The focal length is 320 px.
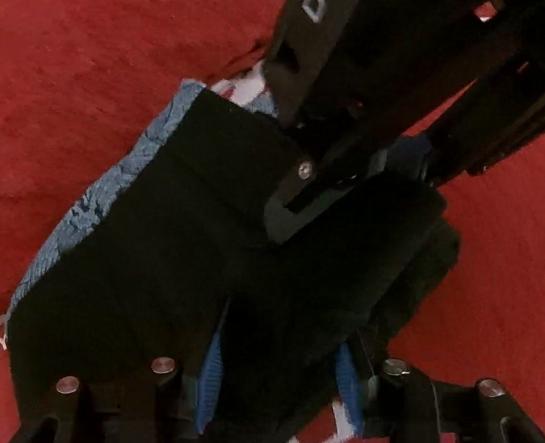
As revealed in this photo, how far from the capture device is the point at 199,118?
181mm

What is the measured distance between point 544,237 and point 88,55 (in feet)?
1.204

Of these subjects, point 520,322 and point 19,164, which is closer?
point 520,322

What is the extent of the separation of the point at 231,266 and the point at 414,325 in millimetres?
105

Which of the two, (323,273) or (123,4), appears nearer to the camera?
(323,273)

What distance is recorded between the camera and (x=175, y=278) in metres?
0.147

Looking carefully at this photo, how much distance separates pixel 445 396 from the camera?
64 mm

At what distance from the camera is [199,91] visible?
190 millimetres

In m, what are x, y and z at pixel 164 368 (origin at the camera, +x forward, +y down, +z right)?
(0.075, 0.038, -0.028)

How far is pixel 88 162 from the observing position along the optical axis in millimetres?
297

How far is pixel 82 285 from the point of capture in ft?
0.536

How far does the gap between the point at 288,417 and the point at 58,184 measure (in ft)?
1.032

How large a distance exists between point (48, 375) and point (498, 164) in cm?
31.3

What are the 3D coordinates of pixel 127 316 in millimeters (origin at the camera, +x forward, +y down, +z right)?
(147, 48, -74)

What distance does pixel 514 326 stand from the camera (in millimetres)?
135

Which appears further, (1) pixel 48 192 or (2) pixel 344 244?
(1) pixel 48 192

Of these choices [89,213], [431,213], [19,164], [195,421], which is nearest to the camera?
[195,421]

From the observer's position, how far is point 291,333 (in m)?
0.116

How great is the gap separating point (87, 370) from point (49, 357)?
38 millimetres

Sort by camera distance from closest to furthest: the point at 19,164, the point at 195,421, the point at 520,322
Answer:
1. the point at 195,421
2. the point at 520,322
3. the point at 19,164

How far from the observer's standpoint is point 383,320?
143mm

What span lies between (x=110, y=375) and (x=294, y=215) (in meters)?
0.119

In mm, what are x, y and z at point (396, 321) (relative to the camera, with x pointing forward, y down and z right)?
(144, 49, 60)
